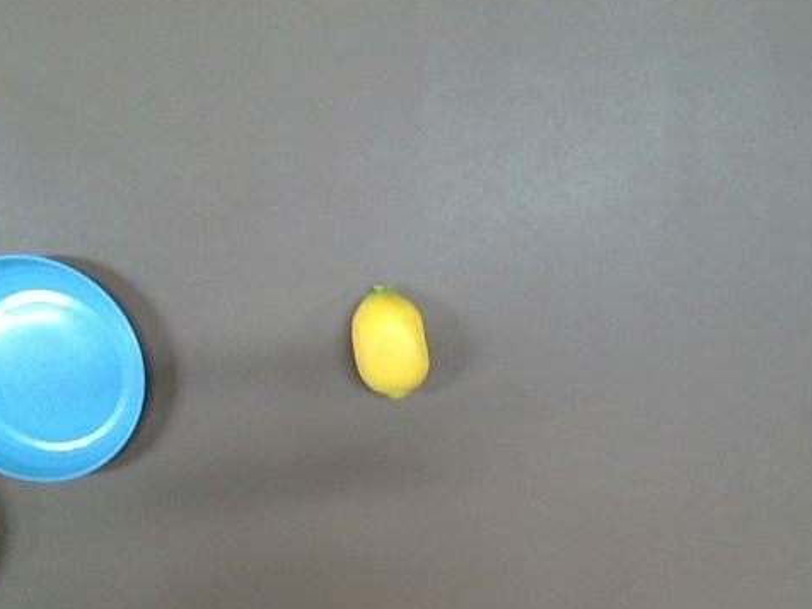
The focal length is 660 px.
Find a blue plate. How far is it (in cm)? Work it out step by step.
Position in the image: (29, 353)
Edge pixels: (31, 256), (31, 480)
Apparent size = 480 - 256 = 224 px
True size ≈ 19.8 cm
Depth = focal length * true size / apparent size = 660 * 19.8 / 224 = 58.3 cm
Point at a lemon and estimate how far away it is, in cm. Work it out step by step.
Position in the image: (386, 328)
Edge pixels: (377, 285), (401, 397)
Apparent size = sqrt((401 - 377)^2 + (397 - 285)^2) = 115 px
True size ≈ 9.3 cm
Depth = focal length * true size / apparent size = 660 * 9.3 / 115 = 53.4 cm
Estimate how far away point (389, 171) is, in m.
0.546
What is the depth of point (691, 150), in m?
0.534
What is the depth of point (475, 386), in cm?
58.2
